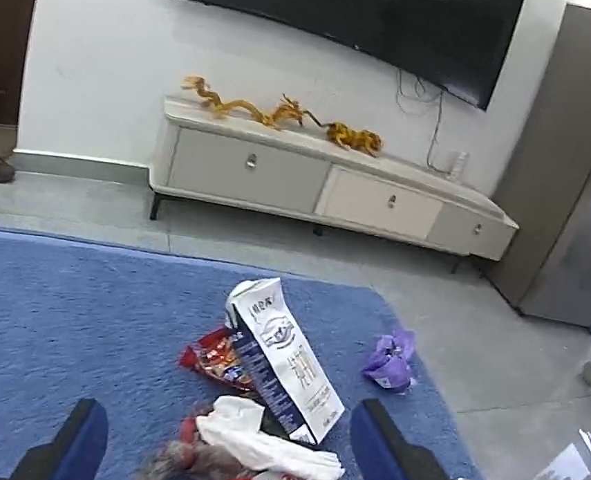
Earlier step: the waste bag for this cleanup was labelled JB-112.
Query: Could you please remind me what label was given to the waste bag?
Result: The waste bag was labelled JB-112.
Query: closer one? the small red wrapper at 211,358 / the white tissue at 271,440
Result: the white tissue
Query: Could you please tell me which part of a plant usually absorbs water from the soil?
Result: The roots
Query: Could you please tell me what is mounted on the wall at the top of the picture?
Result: A black flat-screen TV
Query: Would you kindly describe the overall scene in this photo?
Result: The photo shows a room with a grey tiled floor, a blue rug and a low cabinet against a white wall. Some litter is gathered on the rug between the gripper's fingers, and golden figures stand on top of the cabinet.
